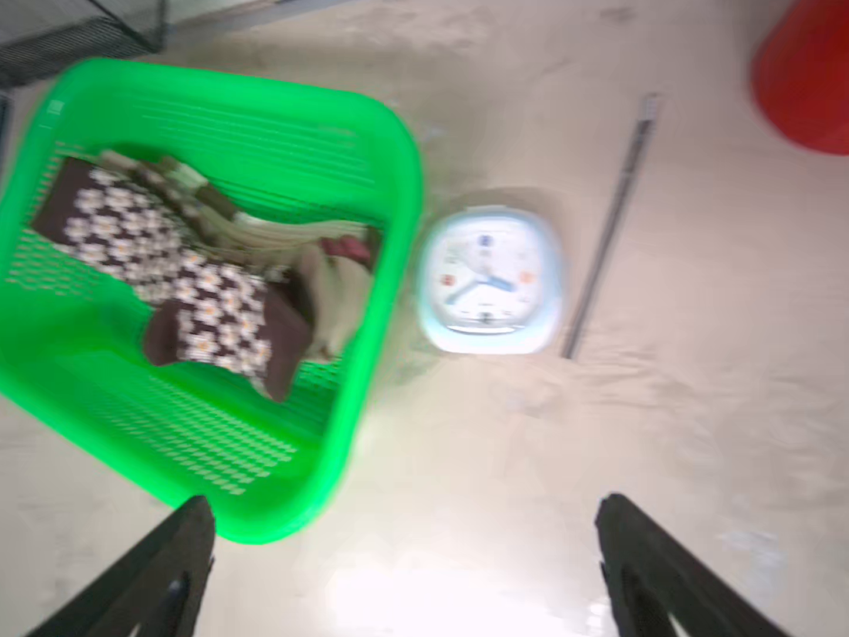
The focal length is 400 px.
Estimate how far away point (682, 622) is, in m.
0.068
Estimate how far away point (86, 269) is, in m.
0.407
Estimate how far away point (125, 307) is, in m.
0.412
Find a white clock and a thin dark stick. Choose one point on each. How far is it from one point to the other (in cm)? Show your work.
White clock: pixel (489, 282), depth: about 27.6 cm
Thin dark stick: pixel (610, 224), depth: about 28.7 cm
Gap in the image plane: about 9.8 cm
Depth gap = 28.7 - 27.6 = 1.1 cm
Distance = sqrt(gap in the image plane^2 + depth gap^2) = sqrt(9.8^2 + 1.1^2) = 9.9 cm
